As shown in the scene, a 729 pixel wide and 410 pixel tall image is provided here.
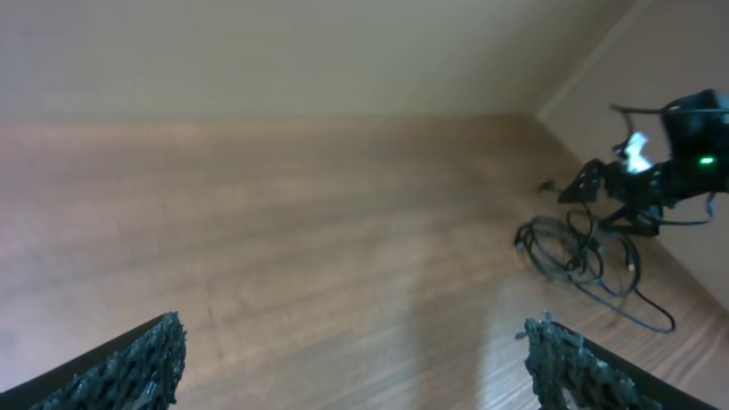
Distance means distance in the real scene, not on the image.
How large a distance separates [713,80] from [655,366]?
0.564 meters

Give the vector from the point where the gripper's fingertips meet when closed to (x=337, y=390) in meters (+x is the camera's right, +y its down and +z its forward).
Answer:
(-0.029, 0.165, 0.302)

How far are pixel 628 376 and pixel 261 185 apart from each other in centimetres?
52.1

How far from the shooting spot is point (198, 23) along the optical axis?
0.473m

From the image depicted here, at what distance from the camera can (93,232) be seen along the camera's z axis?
41.4cm

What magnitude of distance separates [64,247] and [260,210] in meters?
0.219

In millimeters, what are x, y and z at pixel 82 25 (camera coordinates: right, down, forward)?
(-325, -208, 420)

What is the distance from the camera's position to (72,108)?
485mm

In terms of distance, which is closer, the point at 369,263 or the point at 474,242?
the point at 369,263

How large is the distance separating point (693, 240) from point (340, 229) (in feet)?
2.558

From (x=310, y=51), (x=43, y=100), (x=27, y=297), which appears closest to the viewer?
(x=27, y=297)

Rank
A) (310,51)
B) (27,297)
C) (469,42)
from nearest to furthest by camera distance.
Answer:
(27,297), (310,51), (469,42)

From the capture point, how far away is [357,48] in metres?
0.615

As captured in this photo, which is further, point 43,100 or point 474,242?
point 474,242

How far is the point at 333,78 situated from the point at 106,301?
0.466 metres

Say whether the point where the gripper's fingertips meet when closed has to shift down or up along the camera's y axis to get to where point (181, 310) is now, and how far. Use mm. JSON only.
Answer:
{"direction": "down", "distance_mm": 78}

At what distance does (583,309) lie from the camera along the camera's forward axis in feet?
2.012

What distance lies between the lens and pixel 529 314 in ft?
1.845

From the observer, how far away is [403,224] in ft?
1.937

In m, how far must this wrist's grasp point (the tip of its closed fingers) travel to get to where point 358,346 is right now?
0.367

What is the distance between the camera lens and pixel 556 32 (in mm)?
814

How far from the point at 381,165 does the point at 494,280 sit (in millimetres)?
272

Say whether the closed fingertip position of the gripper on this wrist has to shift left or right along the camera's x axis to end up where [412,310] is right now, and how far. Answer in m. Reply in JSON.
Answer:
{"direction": "right", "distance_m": 0.065}

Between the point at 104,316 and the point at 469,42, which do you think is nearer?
the point at 104,316

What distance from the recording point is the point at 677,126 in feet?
1.579

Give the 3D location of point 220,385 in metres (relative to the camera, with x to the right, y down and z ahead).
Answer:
(-0.143, 0.177, 0.363)

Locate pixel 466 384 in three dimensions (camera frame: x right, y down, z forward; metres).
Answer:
(0.125, 0.220, 0.455)
